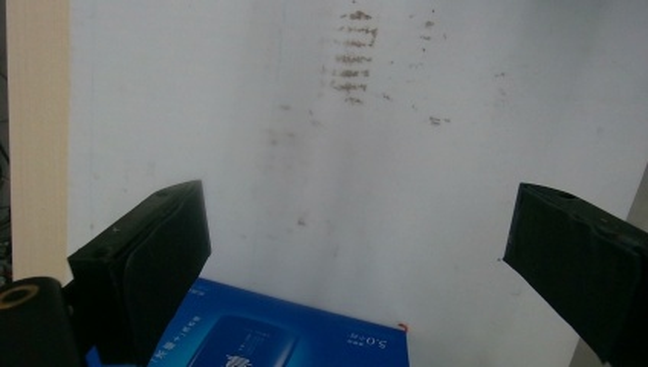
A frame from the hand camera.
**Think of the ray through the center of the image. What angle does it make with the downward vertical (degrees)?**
Approx. 13°.

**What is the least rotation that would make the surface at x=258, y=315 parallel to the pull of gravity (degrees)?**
Approx. 1°.

